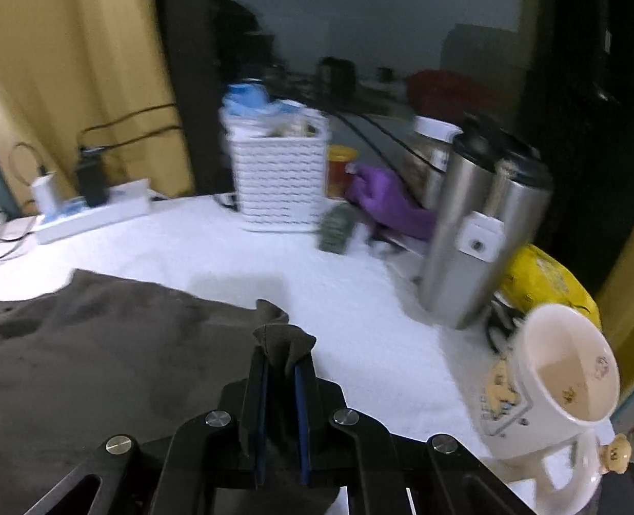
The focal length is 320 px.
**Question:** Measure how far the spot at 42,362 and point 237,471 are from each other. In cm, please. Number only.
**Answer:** 26.1

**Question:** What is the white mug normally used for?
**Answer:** It is normally used for holding and drinking beverages.

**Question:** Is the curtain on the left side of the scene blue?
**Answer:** No, the curtain on the left is yellow.

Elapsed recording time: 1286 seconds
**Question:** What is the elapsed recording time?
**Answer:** The elapsed recording time is 1286 seconds.

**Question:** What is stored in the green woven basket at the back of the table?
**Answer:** The basket is white, not green.

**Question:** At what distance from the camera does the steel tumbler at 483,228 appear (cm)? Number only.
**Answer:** 18.1

